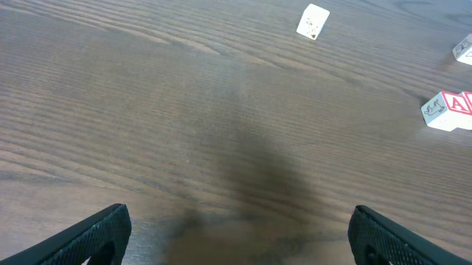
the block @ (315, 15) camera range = 314 mm
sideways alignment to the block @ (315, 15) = right 103 mm
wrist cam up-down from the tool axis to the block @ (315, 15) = up 74 mm
